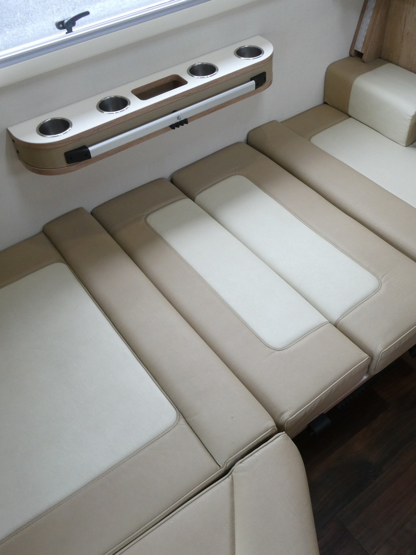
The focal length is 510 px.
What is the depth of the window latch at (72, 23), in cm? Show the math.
Opposite edges: (55, 27), (90, 13)
Real size ≈ 9.7 cm
Size in pixels = √((90 - 55)² + (27 - 13)²) = 38 px
Distance = focal length × real size / size in pixels = 510 × 9.7 / 38 = 130.2 cm
